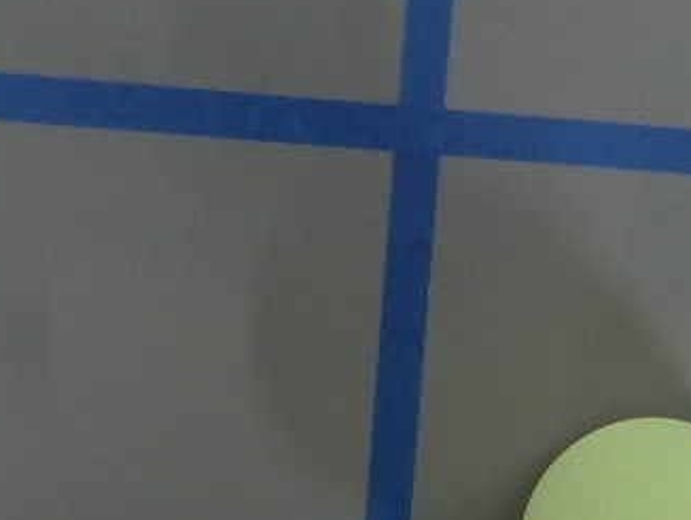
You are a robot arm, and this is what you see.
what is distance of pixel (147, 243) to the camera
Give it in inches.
That's 8.4in.
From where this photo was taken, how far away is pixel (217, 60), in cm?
It's 20.8cm away.
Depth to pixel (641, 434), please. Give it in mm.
The depth is 201mm.
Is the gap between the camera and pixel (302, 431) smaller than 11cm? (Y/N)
N
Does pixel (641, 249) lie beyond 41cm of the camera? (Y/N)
N
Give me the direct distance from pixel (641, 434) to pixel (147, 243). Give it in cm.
approx 11.0cm
